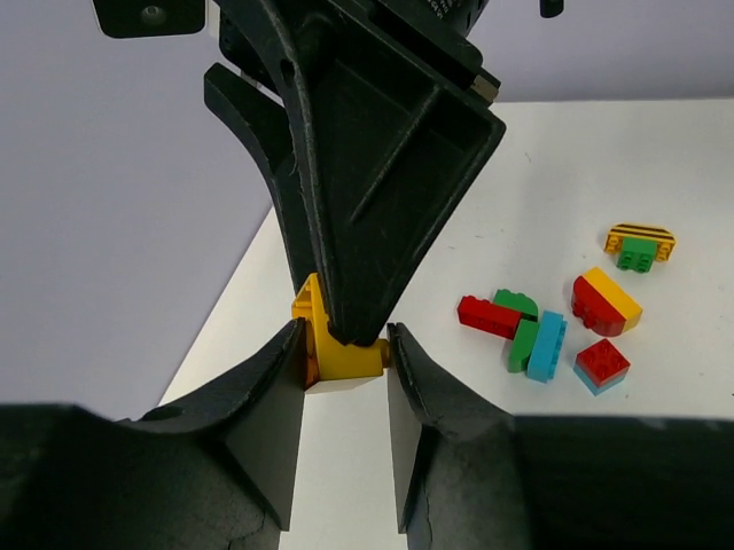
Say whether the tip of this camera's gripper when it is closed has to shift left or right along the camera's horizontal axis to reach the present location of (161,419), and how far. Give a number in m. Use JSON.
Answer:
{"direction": "left", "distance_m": 0.026}

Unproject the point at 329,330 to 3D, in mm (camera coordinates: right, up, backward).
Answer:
(-10, -15, -131)

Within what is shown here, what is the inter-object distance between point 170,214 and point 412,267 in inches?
18.71

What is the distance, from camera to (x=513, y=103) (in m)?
0.687

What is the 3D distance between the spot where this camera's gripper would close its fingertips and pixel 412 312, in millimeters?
384

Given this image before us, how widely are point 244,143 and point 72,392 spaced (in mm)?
408

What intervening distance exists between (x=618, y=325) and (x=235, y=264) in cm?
48.9

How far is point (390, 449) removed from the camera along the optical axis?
0.445 metres

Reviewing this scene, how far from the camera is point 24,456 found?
0.032 m

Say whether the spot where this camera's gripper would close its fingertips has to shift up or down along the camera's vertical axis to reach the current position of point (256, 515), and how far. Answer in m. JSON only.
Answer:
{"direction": "down", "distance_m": 0.023}

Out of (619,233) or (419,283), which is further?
(419,283)

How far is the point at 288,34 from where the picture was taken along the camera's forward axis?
0.125 m

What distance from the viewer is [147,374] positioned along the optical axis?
0.536m

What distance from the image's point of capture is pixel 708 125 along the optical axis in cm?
56.6

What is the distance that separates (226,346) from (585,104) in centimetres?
60.6

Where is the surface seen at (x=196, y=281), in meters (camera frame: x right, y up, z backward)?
(-0.221, -0.004, -0.586)

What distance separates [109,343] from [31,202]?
0.545 ft

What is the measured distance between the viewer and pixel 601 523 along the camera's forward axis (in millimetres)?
29

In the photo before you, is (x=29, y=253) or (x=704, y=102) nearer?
(x=29, y=253)

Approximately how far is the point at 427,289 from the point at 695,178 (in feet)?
1.128

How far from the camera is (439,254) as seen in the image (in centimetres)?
56.4

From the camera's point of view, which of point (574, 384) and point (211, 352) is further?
point (211, 352)

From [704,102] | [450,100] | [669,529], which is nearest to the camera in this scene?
[669,529]

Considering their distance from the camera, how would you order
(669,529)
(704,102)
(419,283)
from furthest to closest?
1. (704,102)
2. (419,283)
3. (669,529)

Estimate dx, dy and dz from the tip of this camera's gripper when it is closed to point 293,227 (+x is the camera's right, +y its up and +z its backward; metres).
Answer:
(-0.021, 0.037, -0.019)

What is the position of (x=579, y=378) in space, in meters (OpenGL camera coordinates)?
(0.208, -0.098, -0.433)

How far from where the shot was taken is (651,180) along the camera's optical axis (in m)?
0.541
